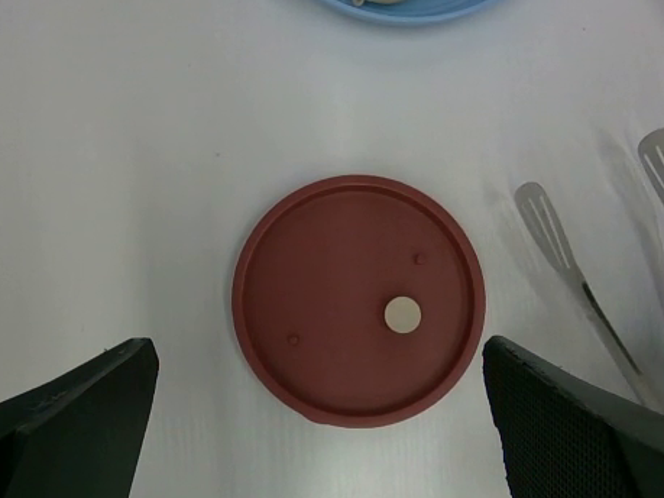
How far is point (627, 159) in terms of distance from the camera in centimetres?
35.8

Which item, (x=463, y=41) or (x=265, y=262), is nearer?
(x=265, y=262)

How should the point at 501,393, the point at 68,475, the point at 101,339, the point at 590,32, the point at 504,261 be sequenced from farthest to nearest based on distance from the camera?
1. the point at 590,32
2. the point at 504,261
3. the point at 101,339
4. the point at 501,393
5. the point at 68,475

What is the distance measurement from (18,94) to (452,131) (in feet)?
0.874

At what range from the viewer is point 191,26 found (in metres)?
0.354

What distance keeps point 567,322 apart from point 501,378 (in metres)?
0.229

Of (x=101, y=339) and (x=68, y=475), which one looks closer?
(x=68, y=475)

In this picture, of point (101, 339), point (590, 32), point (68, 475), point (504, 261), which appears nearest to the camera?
point (68, 475)

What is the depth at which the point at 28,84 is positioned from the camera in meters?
0.342

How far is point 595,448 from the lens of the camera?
8.8 cm

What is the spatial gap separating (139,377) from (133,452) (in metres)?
0.018

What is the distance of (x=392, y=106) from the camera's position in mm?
354

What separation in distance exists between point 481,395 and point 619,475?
0.259 meters

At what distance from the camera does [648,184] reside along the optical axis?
35.6 cm

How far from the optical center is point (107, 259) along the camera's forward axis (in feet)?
1.077

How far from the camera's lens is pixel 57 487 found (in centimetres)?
9.3

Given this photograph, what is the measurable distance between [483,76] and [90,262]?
0.266m

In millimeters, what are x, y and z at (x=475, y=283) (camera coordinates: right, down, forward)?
(83, 20, 330)

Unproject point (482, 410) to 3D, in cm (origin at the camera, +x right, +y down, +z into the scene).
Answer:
(8.8, 9.4, 32.9)

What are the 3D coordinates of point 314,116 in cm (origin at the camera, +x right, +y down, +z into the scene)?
(-1.1, -8.1, 35.0)

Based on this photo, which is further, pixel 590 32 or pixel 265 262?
pixel 590 32

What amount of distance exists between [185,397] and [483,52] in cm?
27.8

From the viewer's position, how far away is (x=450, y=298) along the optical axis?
0.333 meters
